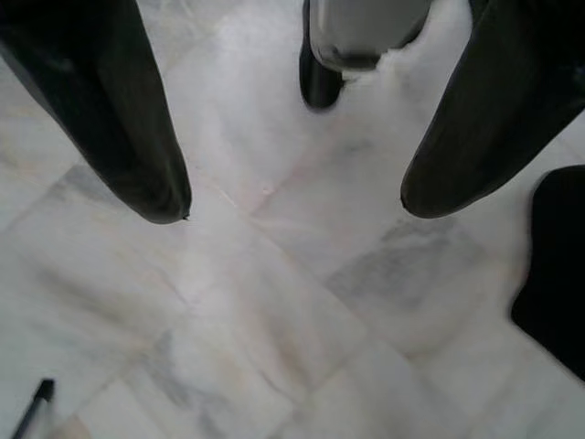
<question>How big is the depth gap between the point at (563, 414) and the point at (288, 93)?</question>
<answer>about 20 cm</answer>
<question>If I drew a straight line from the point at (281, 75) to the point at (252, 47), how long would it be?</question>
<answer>about 7 cm</answer>
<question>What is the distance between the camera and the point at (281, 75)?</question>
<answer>about 63 cm</answer>
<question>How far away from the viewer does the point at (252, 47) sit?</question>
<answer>about 63 cm</answer>
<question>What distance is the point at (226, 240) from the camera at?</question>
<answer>about 68 cm</answer>
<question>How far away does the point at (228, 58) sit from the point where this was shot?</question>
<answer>about 63 cm</answer>
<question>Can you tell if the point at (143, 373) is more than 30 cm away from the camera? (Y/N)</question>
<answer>Y</answer>
